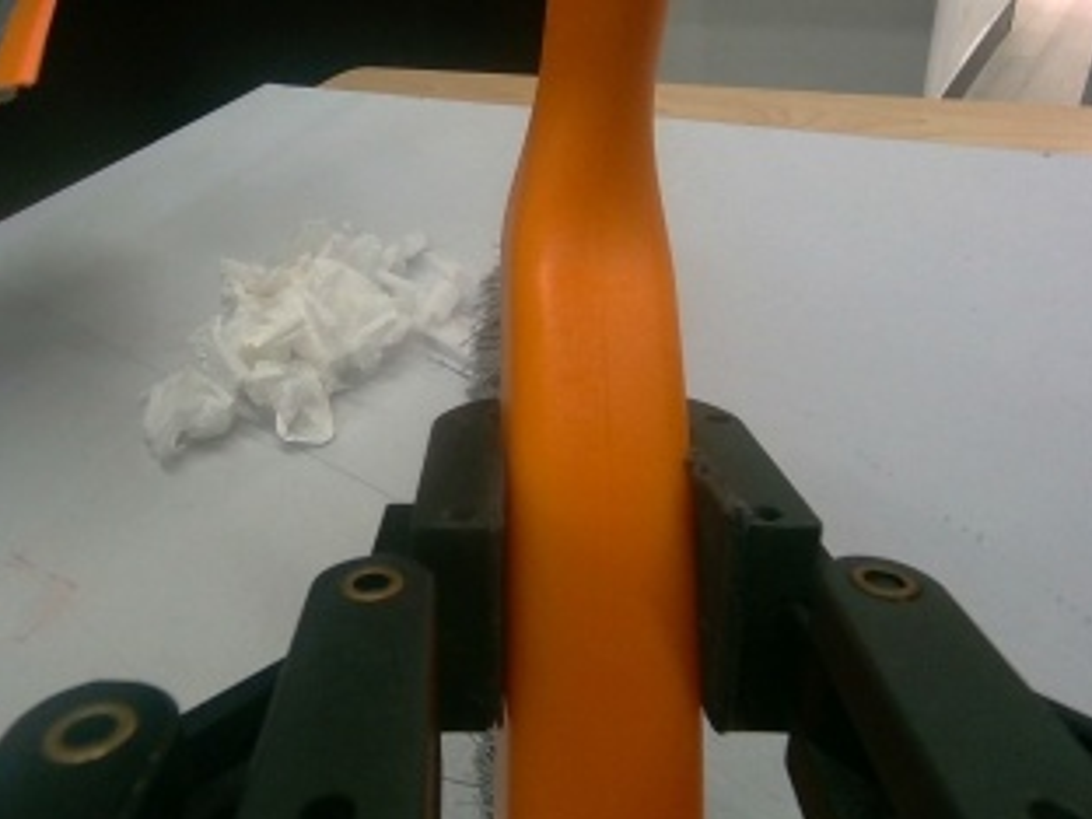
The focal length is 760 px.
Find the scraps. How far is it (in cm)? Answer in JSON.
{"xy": [299, 344], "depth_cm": 30.0}
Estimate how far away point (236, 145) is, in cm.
56.5
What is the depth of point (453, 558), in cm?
7.7
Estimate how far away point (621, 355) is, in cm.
9.2
